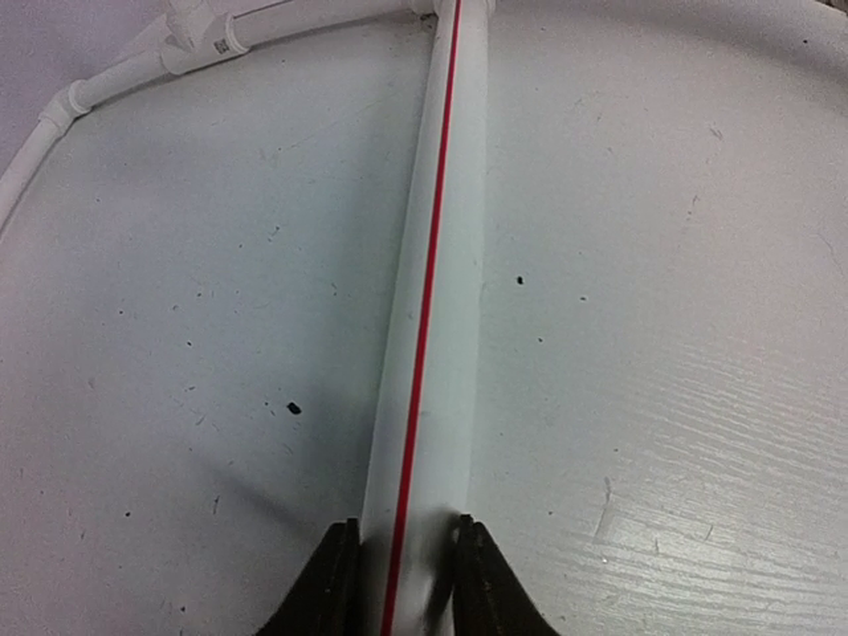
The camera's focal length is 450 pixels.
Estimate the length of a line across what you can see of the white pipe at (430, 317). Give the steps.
Physical size ≈ 2.3 cm
Edge pixels: (393, 312), (477, 324)
Size in the image = sqrt((477 - 393)^2 + (324 - 312)^2) = 85 px
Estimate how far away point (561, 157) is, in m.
0.146
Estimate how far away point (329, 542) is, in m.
0.083
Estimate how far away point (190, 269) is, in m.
0.162
